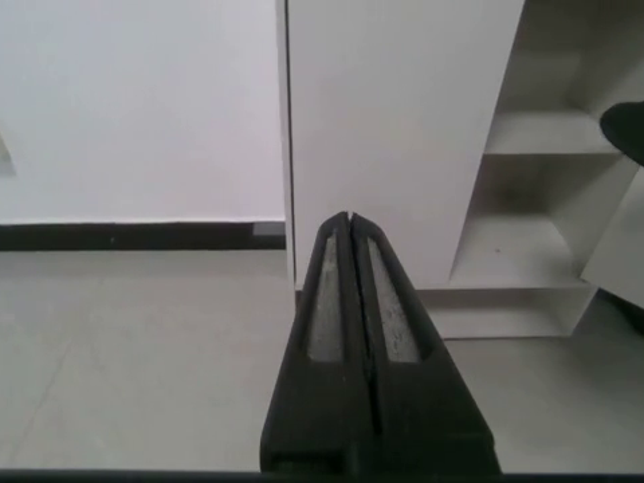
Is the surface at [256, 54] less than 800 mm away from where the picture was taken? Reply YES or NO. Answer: YES
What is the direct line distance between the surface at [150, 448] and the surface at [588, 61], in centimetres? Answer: Roughly 81.8 cm
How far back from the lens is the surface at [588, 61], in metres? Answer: Roughly 0.633 m
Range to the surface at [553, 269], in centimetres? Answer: Roughly 64.7 cm
